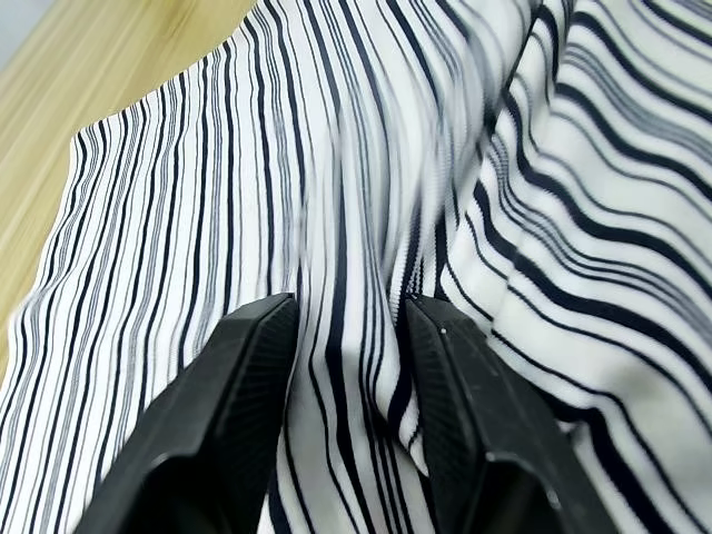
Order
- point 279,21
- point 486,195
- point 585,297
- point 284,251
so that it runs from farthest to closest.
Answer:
point 279,21 > point 284,251 > point 486,195 > point 585,297

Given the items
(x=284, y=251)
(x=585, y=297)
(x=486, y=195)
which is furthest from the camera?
(x=284, y=251)

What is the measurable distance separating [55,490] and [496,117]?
19.9 centimetres

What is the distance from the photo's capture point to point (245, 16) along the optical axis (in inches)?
7.94

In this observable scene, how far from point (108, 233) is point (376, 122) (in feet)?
0.477

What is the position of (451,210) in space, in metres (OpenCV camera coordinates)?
(0.028, -0.022, 0.100)

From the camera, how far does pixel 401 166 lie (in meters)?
0.108

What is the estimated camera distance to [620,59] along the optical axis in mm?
82

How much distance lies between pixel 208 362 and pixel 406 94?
0.350 feet

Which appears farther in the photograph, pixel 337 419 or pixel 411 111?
pixel 411 111

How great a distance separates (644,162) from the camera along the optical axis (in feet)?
0.240

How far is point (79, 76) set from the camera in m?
0.301

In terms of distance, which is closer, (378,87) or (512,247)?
(512,247)

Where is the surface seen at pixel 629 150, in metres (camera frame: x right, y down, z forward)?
(0.060, -0.030, 0.075)

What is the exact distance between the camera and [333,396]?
3.54 inches

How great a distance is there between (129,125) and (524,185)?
23.3 centimetres

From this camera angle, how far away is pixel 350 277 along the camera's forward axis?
0.100m

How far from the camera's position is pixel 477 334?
0.072 m

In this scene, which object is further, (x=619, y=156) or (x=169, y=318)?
(x=169, y=318)

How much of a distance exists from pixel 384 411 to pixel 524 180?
69 mm

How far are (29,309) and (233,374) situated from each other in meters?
0.173

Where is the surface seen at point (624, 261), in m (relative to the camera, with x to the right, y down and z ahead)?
(0.055, -0.005, 0.069)

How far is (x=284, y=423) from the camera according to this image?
0.294ft
